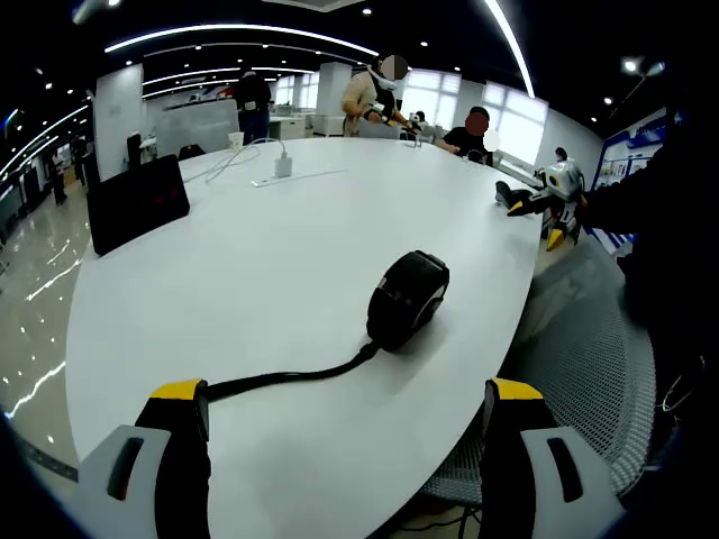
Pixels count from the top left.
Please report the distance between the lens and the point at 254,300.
250 mm.
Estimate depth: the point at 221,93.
3890 mm.
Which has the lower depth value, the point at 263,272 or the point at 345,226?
The point at 263,272.
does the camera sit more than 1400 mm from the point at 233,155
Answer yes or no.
No.
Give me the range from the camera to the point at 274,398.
171 mm.
